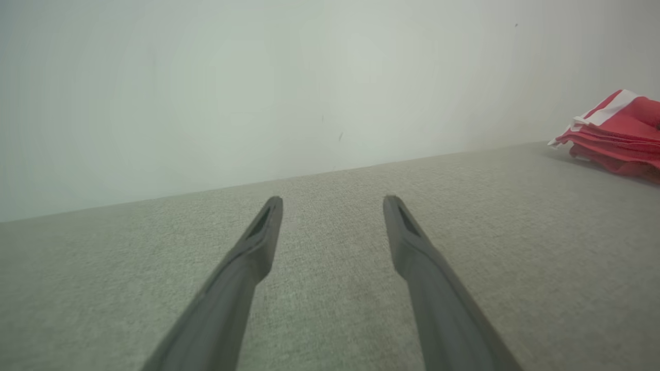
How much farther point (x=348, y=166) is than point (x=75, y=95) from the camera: 7.6 in.
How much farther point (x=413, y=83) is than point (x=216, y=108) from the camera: 4.0 in.
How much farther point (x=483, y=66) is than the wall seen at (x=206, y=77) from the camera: 6.6 in.
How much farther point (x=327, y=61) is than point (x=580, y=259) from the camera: 7.0 in.
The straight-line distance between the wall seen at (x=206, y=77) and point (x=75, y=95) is 6.7 in.
